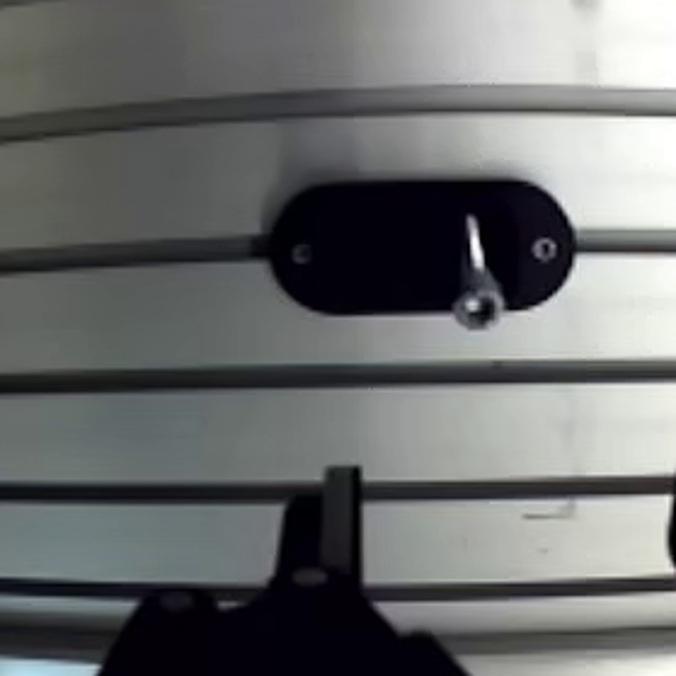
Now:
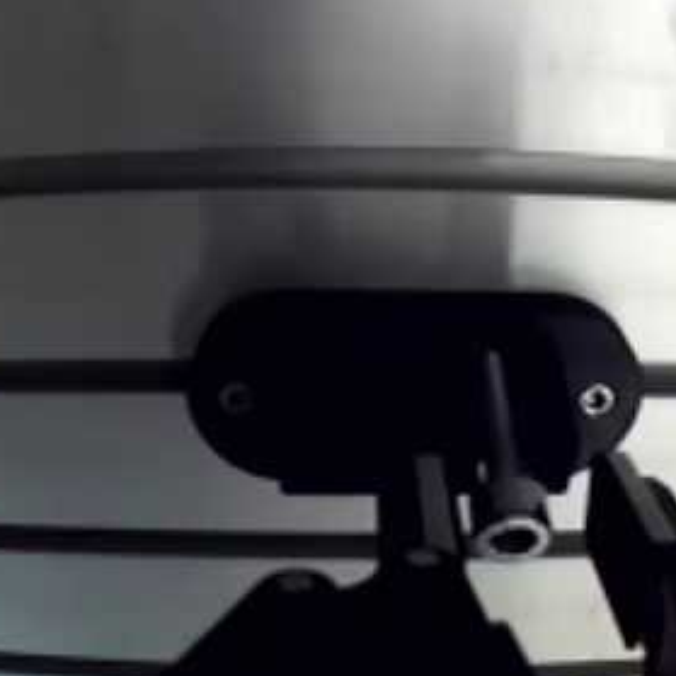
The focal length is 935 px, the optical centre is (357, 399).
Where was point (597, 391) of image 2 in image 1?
[544, 242]
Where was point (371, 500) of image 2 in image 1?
[397, 338]
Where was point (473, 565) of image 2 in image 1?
[474, 392]
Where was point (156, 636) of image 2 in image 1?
[243, 459]
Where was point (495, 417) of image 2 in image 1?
[467, 250]
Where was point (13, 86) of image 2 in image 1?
[153, 56]
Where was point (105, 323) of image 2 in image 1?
[213, 212]
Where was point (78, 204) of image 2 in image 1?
[196, 132]
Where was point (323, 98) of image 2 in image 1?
[351, 57]
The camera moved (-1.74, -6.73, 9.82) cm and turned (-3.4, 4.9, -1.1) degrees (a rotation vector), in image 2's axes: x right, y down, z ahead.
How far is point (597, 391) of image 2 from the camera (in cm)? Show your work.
In image 1: (544, 242)
Lens distortion: small
Corrected for the turn = (544, 242) rotated by (3.4, -4.9, 1.1) degrees = (467, 190)
Disparity in y = 190 - 391 = -201 px
Pixels from centre = 190 - 399 = -209 px
Depth = (focal length * move down - pixels from centre * move ahead) / disparity = (935 * (-6.73) - (-209) * 9.82) / (-201) = (-6292.55 - (-2052.38)) / (-201) = -4240.17 / (-201) = 21.1 cm
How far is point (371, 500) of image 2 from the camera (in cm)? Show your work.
In image 1: (397, 338)
Lens distortion: small
Corrected for the turn = (397, 338) rotated by (3.4, -4.9, 1.1) degrees = (319, 282)
Disparity in y = 282 - 500 = -218 px
Pixels from centre = 282 - 399 = -117 px
Depth = (focal length * move down - pixels from centre * move ahead) / disparity = (935 * (-6.73) - (-117) * 9.82) / (-218) = (-6292.55 - (-1148.94)) / (-218) = -5143.61 / (-218) = 23.6 cm
